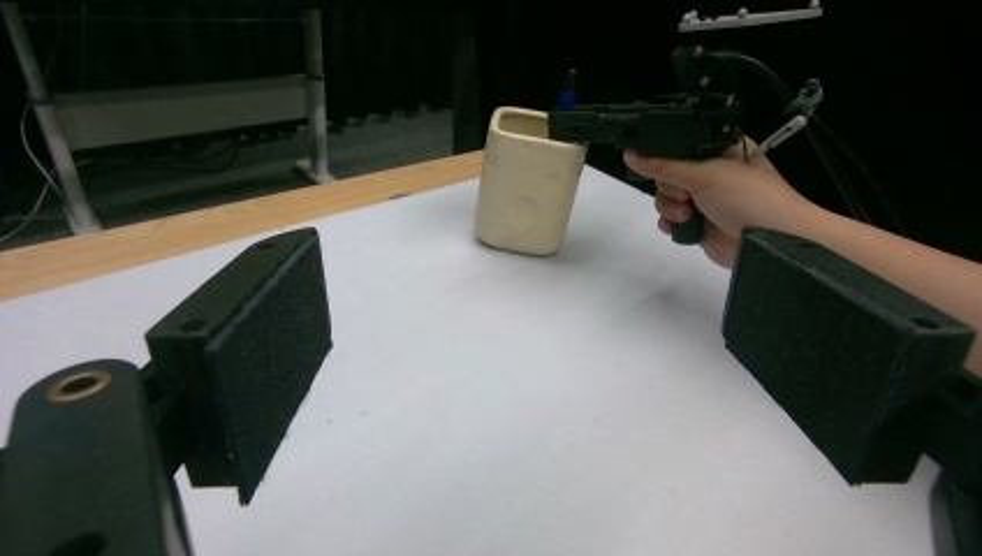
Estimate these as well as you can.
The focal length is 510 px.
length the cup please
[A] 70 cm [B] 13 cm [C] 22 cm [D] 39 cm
[B] 13 cm
